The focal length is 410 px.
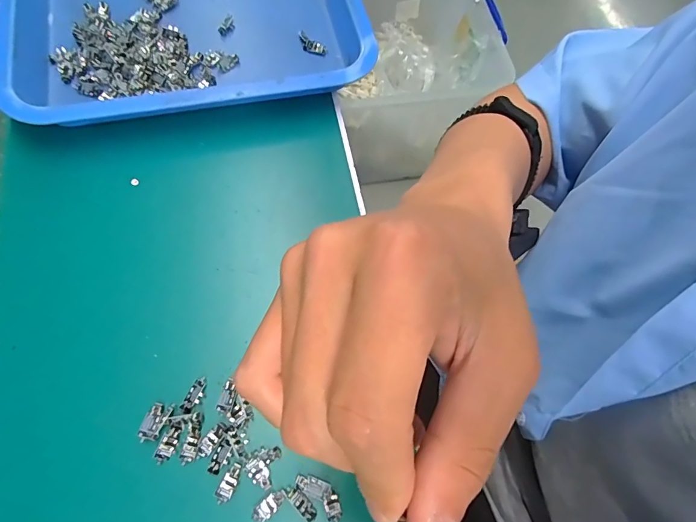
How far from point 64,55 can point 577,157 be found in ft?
1.554

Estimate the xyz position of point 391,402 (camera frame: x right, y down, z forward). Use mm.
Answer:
(10, 32, 93)

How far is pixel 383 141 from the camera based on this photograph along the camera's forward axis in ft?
3.398

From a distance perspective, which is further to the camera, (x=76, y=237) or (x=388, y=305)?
(x=76, y=237)

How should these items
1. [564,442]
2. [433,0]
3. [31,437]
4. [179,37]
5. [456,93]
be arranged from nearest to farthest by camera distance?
1. [31,437]
2. [564,442]
3. [179,37]
4. [456,93]
5. [433,0]

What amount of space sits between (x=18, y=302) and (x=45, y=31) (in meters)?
0.283

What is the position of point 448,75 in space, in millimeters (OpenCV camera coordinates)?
(270, -501, 1090)

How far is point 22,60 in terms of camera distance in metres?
0.369

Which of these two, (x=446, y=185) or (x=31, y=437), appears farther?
(x=31, y=437)

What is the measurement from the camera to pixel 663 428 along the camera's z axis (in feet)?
0.742

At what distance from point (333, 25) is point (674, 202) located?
14.36 inches

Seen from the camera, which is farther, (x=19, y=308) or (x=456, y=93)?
(x=456, y=93)

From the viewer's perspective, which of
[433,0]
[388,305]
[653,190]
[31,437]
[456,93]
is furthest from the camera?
[433,0]

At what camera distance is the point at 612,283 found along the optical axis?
26.4 cm

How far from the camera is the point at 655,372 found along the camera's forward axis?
8.64 inches

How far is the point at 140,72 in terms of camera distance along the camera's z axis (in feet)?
1.283

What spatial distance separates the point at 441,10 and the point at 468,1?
0.136 metres

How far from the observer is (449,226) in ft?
0.498

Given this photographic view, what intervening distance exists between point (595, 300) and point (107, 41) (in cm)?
48.8

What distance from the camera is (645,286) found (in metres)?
0.244

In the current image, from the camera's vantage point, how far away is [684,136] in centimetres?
20.7

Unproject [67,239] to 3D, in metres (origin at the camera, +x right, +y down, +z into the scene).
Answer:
(-0.240, -0.018, 0.346)

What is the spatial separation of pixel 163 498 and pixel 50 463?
3.34 inches
